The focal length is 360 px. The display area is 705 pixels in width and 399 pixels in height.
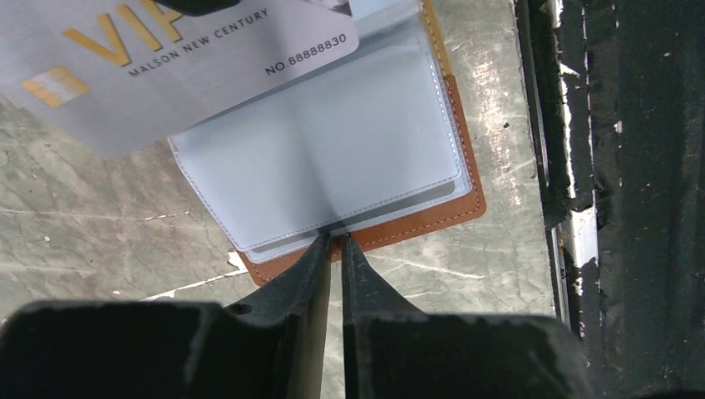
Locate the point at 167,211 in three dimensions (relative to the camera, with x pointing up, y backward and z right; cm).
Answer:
(-0.4, -14.8, -7.6)

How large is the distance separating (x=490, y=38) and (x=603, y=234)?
0.099 metres

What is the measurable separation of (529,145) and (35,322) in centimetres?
14.7

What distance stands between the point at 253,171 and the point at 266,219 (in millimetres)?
21

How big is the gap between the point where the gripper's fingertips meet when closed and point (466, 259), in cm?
5.9

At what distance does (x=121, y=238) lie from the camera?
0.154 m

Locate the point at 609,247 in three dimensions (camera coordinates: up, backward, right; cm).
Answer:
(-2.0, -15.6, 11.4)

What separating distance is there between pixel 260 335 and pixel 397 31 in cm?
10.0

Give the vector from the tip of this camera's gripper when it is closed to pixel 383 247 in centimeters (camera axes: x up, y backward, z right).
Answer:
(-0.2, -0.7, 2.0)

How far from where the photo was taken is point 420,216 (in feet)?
0.471

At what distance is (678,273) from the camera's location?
0.528 feet

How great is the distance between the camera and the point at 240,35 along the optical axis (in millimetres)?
92

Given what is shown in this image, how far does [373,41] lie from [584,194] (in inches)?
4.17

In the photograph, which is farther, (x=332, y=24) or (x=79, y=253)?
(x=79, y=253)

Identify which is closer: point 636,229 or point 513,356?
point 513,356

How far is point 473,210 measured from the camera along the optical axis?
143mm

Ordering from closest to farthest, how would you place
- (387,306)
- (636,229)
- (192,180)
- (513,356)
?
1. (513,356)
2. (387,306)
3. (192,180)
4. (636,229)

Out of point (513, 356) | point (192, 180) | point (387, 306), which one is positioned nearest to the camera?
point (513, 356)

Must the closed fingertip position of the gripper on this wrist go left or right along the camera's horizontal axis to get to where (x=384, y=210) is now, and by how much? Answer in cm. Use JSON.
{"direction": "right", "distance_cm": 1.9}

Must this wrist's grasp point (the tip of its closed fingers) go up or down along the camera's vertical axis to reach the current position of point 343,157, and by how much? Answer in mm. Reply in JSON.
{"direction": "up", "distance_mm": 33}

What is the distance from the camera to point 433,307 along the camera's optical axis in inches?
6.73

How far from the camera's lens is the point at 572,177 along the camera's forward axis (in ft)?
0.467

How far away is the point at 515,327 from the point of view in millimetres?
33

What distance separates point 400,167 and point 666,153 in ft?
0.344

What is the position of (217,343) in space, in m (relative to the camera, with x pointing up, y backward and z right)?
(-0.014, -0.035, -0.013)

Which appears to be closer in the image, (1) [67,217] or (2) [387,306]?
(2) [387,306]

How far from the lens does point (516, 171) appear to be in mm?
142
